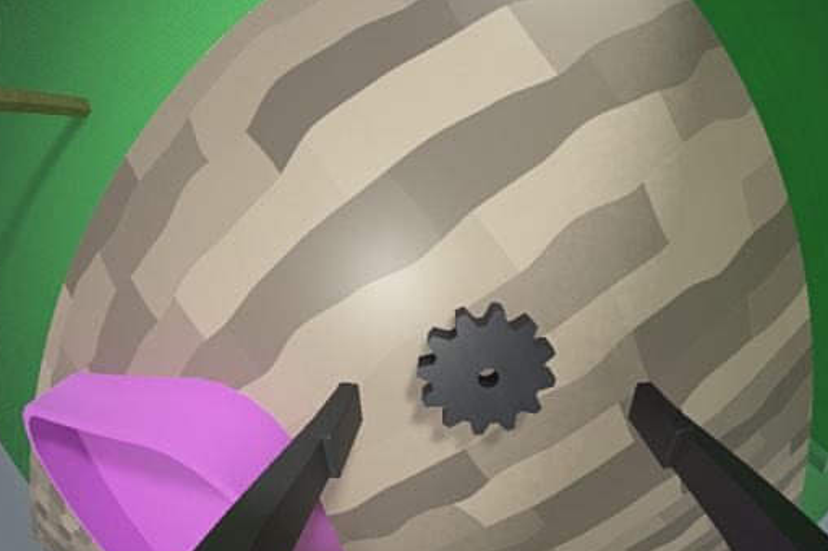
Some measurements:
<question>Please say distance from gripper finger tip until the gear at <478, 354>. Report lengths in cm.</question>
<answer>2.1 centimetres</answer>
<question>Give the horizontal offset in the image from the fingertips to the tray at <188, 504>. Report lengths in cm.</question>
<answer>left: 17.0 centimetres</answer>
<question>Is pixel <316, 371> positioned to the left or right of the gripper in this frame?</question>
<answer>left</answer>
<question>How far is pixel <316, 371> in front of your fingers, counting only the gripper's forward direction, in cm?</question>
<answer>0.8 centimetres</answer>
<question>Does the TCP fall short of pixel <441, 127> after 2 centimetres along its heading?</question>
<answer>no</answer>
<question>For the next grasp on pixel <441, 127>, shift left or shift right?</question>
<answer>left</answer>
